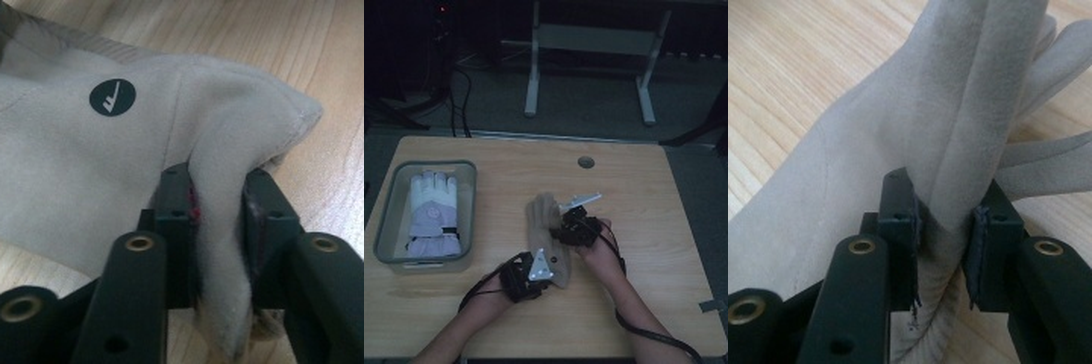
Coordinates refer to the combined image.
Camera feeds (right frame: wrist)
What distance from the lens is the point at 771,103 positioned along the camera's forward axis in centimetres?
16.1

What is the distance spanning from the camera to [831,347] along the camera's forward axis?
47 mm

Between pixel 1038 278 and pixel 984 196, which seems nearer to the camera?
pixel 1038 278

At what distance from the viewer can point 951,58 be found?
0.067 metres

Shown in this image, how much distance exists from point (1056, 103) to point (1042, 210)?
52mm

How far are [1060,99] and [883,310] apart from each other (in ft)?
0.430

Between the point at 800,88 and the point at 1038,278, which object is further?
the point at 800,88

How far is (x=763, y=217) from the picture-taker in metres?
0.122

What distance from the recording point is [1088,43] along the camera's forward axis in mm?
110

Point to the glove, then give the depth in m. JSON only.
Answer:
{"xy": [845, 150], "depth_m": 0.127}

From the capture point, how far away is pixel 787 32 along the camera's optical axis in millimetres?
179

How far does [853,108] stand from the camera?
14.2 cm

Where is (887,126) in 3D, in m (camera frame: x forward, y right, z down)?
(0.123, -0.008, -0.021)

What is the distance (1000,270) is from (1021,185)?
0.101 ft

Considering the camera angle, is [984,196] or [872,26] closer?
[984,196]

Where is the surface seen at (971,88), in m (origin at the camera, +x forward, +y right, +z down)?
(0.068, 0.013, -0.019)

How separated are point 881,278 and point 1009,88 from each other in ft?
0.147

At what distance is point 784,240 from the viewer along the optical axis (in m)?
0.114
